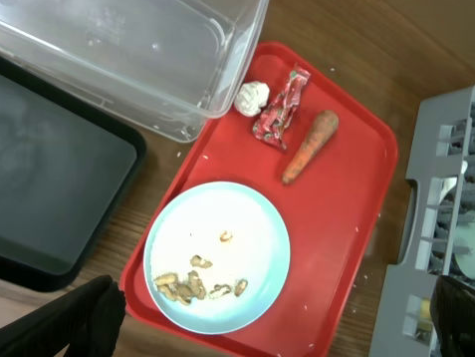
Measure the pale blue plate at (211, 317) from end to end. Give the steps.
Physical size: about 18.3 cm
Edge pixels: (216, 182), (216, 333)
Size in pixels = 333 - 182 = 151 px
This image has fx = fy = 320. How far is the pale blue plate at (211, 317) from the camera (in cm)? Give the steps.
Distance from the camera = focal length * physical size / size in pixels = 320 * 18.3 / 151 = 38.8 cm
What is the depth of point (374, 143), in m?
0.545
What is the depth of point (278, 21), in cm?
49.1
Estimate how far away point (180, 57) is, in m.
0.420
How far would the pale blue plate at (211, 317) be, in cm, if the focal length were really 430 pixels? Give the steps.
Distance from the camera = focal length * physical size / size in pixels = 430 * 18.3 / 151 = 52.1 cm
